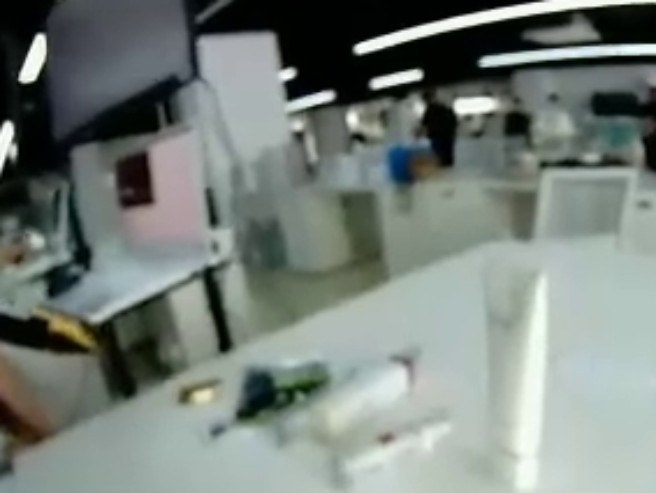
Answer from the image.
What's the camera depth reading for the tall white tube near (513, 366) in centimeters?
around 33.0 cm
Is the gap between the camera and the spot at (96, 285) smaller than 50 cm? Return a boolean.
false
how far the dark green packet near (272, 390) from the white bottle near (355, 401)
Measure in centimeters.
around 15.7 cm
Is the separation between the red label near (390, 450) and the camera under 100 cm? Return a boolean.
true
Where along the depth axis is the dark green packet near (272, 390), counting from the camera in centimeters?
around 59.7 cm
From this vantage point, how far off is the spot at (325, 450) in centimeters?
around 45.2 cm
